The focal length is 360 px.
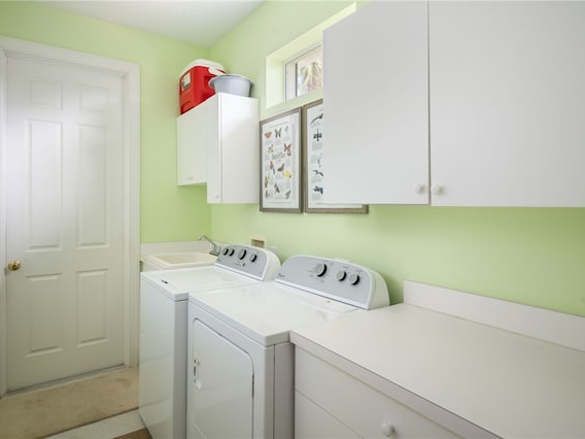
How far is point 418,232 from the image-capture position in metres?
1.49

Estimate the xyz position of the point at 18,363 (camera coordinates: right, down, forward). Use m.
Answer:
(-1.89, 0.99, 2.54)

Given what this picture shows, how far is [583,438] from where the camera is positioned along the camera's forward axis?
0.65 meters

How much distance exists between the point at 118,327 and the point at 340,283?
6.99 ft

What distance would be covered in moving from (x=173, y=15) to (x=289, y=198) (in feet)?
5.42

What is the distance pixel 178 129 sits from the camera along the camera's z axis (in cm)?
304

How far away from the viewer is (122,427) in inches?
85.8

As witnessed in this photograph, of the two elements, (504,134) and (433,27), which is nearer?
(504,134)

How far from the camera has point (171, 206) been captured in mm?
3081

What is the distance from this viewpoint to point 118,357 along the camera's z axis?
2900mm

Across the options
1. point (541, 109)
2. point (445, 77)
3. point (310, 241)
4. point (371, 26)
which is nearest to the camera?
point (541, 109)

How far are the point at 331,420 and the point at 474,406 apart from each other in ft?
1.41

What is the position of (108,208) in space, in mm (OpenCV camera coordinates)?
(-1423, -84, 2842)

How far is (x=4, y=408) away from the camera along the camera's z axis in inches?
92.4

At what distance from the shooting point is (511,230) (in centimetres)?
119

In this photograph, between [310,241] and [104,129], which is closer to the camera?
[310,241]

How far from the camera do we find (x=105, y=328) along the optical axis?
112 inches

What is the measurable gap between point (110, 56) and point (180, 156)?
0.88 metres

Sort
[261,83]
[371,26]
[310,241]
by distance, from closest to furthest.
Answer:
[371,26] < [310,241] < [261,83]

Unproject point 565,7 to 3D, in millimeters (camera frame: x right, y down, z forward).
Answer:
(598, -462, 783)

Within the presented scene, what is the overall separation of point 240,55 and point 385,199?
6.74ft

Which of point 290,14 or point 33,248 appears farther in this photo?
point 33,248

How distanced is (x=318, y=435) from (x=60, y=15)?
3078 mm
